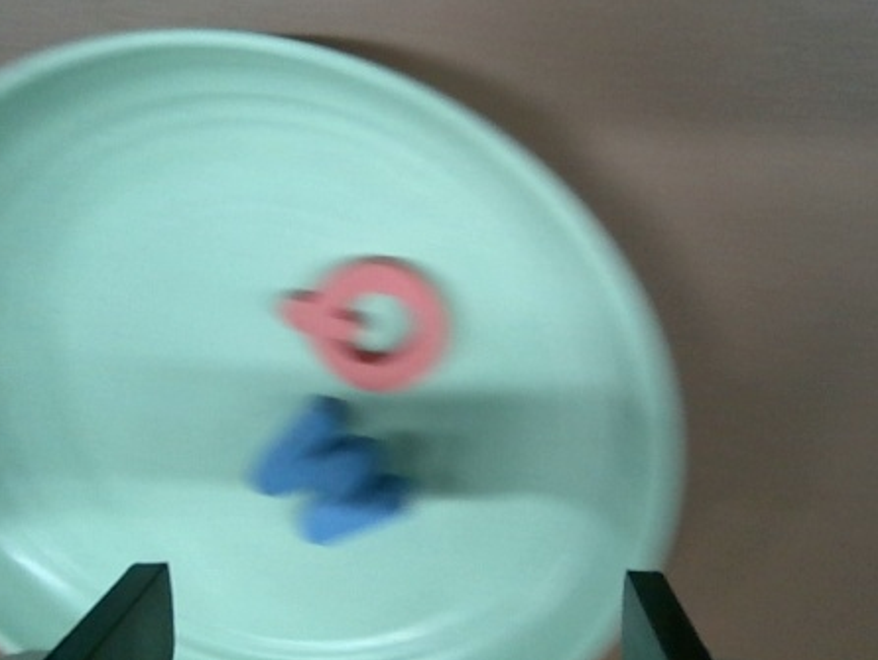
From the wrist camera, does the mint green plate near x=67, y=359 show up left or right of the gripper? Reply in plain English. Easy: left.
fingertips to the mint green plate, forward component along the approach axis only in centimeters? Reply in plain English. Something like 4.2 cm.
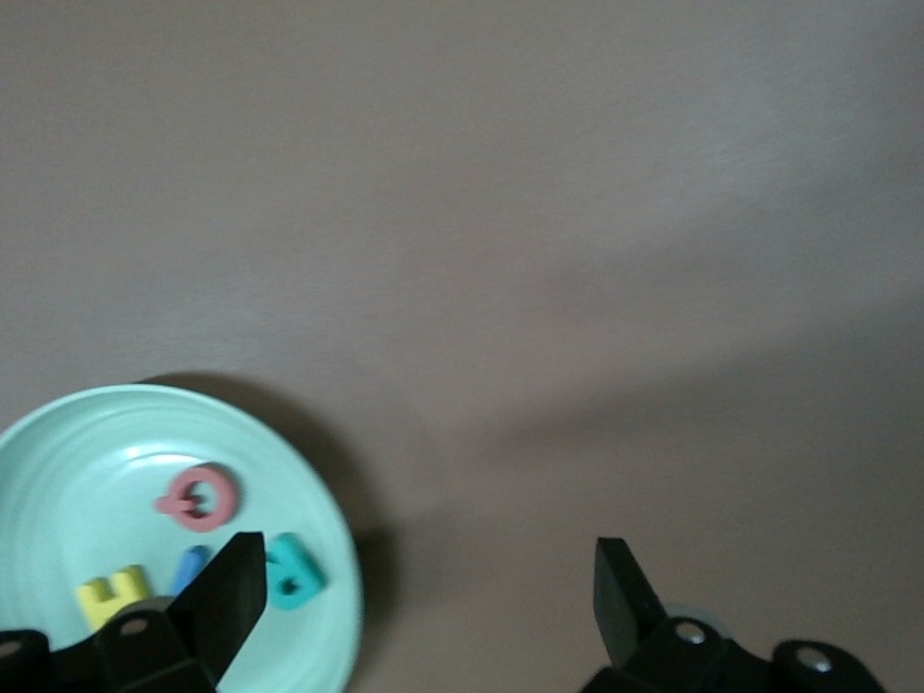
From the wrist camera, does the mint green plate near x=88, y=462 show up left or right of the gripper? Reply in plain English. Easy: left.
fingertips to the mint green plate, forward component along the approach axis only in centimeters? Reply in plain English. Something like 11.3 cm.
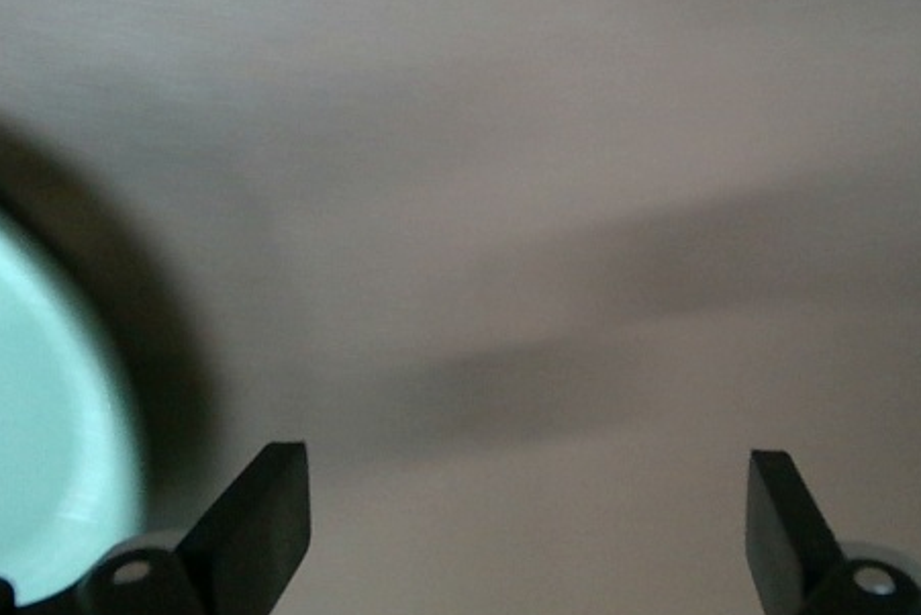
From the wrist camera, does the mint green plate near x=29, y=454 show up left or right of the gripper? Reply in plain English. Easy: left.
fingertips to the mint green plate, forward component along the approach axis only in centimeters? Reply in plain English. Something like 7.9 cm.
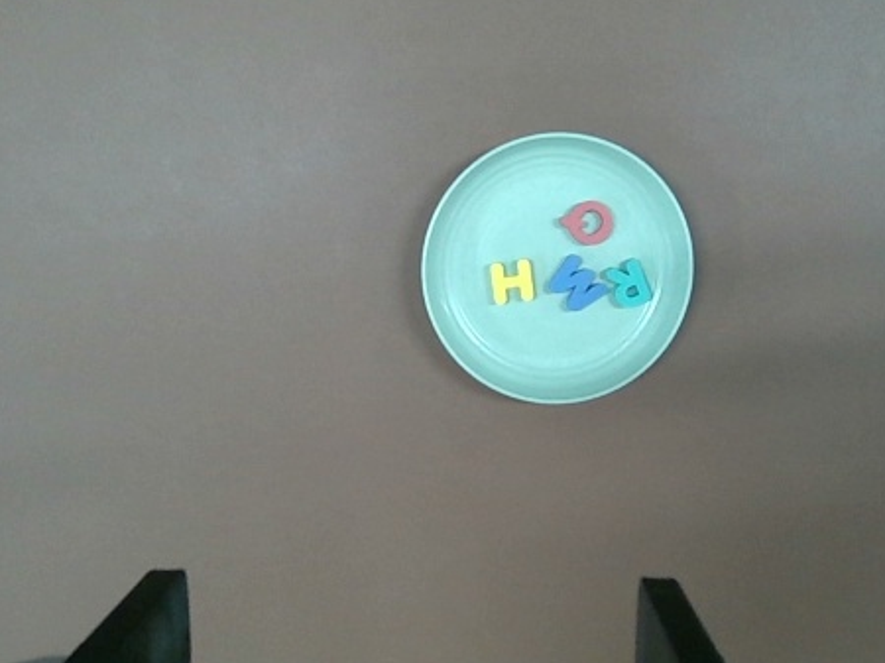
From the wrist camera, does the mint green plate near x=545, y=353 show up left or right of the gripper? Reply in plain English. Easy: right.
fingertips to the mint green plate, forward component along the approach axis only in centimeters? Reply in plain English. Something like 42.9 cm.
